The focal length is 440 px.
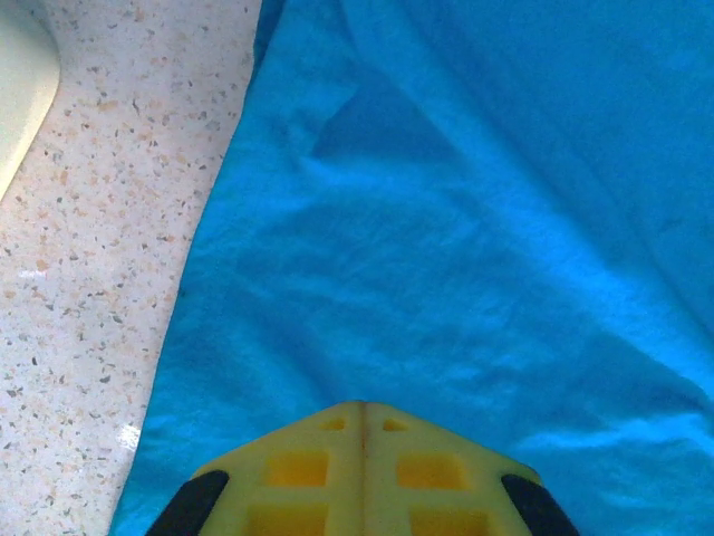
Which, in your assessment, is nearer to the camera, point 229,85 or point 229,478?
point 229,478

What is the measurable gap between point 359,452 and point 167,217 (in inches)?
5.59

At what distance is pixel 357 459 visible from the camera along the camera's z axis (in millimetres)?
67

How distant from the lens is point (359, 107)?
177 mm

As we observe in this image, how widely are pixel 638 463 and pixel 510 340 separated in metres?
0.088

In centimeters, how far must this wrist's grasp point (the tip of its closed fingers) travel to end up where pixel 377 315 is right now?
9.3

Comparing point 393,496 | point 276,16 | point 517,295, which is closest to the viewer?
point 393,496

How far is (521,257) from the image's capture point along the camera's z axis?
0.189 m

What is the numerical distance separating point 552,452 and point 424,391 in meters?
0.068

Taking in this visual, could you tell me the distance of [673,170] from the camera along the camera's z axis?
0.191m

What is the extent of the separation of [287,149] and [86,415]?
0.138 metres

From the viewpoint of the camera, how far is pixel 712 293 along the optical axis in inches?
7.79

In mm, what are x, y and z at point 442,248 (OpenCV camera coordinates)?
(36, -8, 186)

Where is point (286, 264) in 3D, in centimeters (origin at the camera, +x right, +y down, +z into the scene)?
(-2.9, -0.1, 18.0)

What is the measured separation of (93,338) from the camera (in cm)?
17.7

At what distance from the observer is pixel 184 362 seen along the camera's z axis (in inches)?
7.03

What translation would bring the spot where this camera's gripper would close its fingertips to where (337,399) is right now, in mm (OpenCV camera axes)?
(-10, 22, 92)

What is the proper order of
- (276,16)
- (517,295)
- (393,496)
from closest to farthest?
(393,496)
(276,16)
(517,295)

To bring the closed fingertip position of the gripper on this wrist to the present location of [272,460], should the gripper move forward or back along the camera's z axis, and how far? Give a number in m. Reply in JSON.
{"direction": "back", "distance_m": 0.024}

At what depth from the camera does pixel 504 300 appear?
190mm

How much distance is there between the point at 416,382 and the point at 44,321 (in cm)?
15.6

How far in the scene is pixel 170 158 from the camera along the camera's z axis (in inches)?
6.88

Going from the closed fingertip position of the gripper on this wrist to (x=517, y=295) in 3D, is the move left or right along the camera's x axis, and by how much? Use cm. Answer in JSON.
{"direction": "right", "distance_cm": 6.9}

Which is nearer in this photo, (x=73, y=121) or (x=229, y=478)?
(x=229, y=478)

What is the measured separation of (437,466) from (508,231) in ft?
0.448

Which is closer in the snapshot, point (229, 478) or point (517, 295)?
point (229, 478)

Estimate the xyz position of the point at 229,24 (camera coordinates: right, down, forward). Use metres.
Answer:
(-0.051, -0.098, 0.173)
